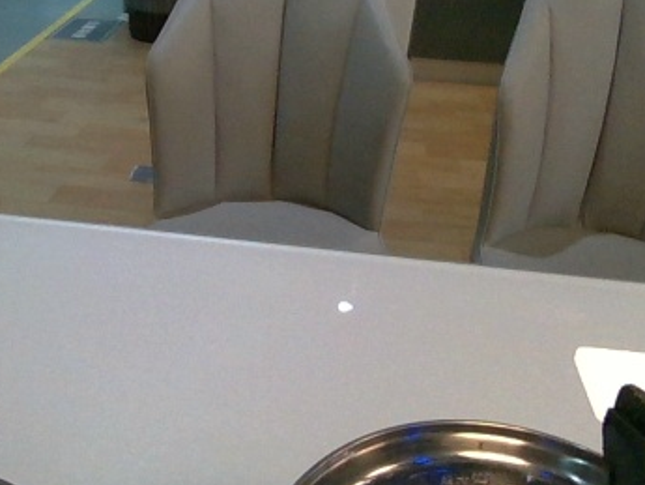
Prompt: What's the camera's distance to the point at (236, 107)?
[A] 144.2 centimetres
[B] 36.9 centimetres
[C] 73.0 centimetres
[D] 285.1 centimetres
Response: A

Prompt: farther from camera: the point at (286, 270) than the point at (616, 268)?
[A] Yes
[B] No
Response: B

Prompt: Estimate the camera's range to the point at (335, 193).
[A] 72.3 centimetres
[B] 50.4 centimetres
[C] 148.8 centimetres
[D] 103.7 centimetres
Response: C

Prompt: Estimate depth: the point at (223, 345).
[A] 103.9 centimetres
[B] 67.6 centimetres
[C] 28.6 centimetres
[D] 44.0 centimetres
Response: B

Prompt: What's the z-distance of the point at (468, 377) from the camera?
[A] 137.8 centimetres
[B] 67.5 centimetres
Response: B

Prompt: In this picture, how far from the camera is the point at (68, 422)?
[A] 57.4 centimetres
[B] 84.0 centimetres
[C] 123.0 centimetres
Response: A

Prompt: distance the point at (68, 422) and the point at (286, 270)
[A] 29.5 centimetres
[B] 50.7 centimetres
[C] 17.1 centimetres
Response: A

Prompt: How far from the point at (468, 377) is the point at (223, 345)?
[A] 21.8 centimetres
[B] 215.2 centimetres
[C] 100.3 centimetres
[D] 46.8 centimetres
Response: A

